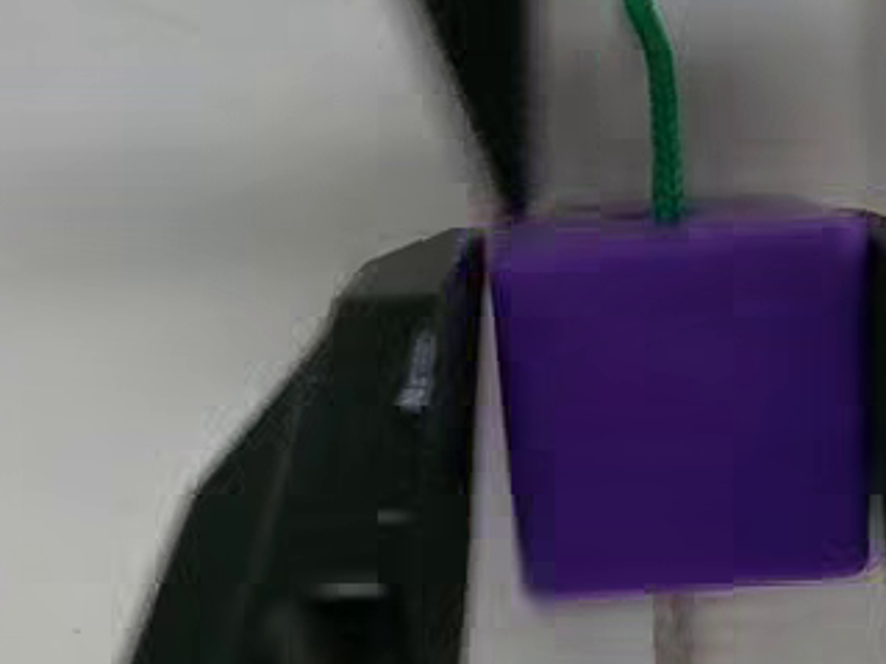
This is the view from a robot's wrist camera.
[request] Ignore everything else; how wide is the purple block, in centimeters? Roughly is fine.
[reply] 3
[request] How far back from the lens is the purple block, in centimeters? Roughly is fine.
[reply] 9
